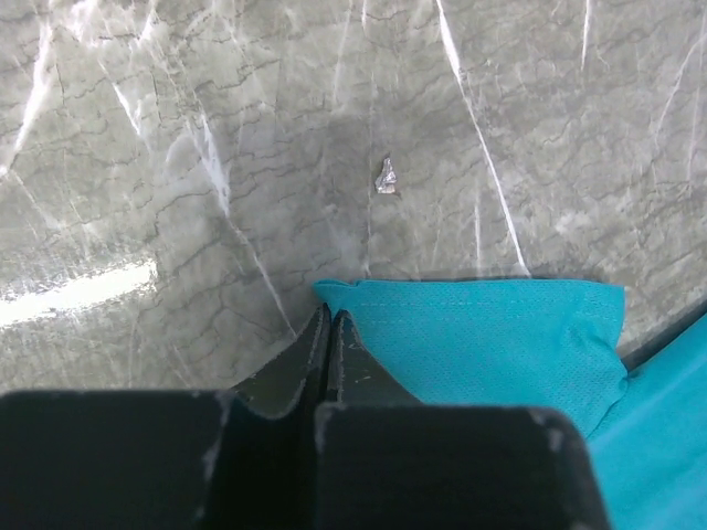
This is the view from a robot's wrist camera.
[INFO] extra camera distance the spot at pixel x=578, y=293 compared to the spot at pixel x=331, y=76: 0.035 meters
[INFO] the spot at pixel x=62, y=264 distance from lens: 0.126 meters
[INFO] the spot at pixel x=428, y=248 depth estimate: 0.166 meters
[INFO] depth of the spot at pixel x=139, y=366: 0.135 meters
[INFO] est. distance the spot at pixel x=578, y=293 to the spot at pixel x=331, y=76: 0.134 meters
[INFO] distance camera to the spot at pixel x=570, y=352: 0.185 meters
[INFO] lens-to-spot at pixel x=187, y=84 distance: 0.134 meters
